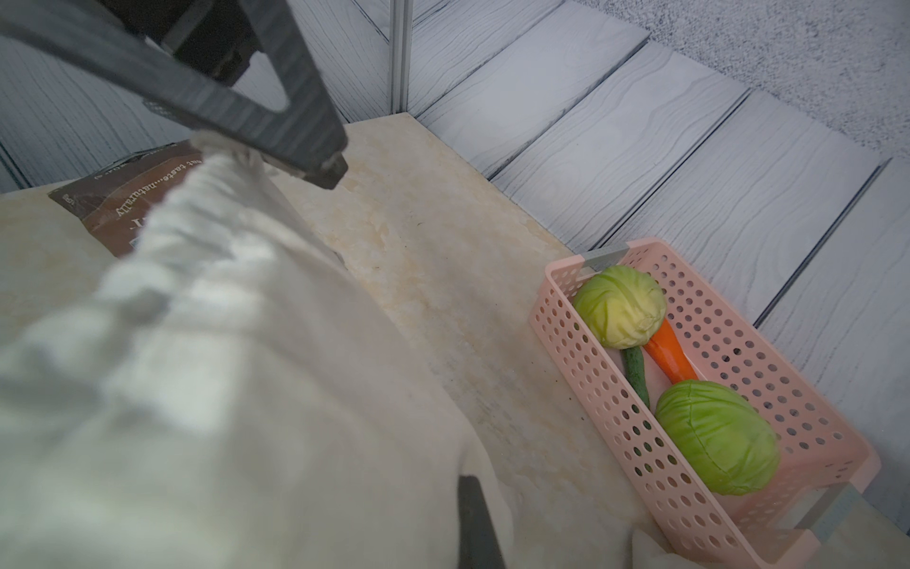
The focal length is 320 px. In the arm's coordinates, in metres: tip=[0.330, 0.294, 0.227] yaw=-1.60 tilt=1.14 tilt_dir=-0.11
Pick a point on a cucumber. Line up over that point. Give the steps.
Cucumber: pixel (633, 358)
Spot straight below the gripper: (404, 541)
Error right in the image ≈ 0.246 m
Error up in the image ≈ 0.167 m
Image right, in the arm's axes = (cos(yaw), sin(yaw)) = (cos(-1.60), sin(-1.60)) = (-0.029, -1.000)
Image up, in the arm's axes = (-sin(yaw), cos(yaw)) = (1.000, -0.029)
Move = error right × image right + error up × image up = 0.246 × (-0.029, -1.000) + 0.167 × (1.000, -0.029) = (0.160, -0.251) m
Target = tip + move = (0.330, 0.294) + (0.160, -0.251) = (0.490, 0.043) m
Length of the move = √(0.160² + (-0.251)²) = 0.298 m
Already lined up (within 0.02 m)? 0.298 ≥ 0.02, so no
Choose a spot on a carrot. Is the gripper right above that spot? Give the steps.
Carrot: pixel (665, 350)
Spot straight below the gripper: (404, 541)
Error right in the image ≈ 0.294 m
Error up in the image ≈ 0.182 m
Image right, in the arm's axes = (cos(yaw), sin(yaw)) = (cos(-1.60), sin(-1.60)) = (-0.029, -1.000)
Image up, in the arm's axes = (-sin(yaw), cos(yaw)) = (1.000, -0.029)
Move = error right × image right + error up × image up = 0.294 × (-0.029, -1.000) + 0.182 × (1.000, -0.029) = (0.173, -0.299) m
Target = tip + move = (0.330, 0.294) + (0.173, -0.299) = (0.503, -0.005) m
Length of the move = √(0.173² + (-0.299)²) = 0.345 m
Lined up (within 0.02 m)? 0.345 ≥ 0.02, so no
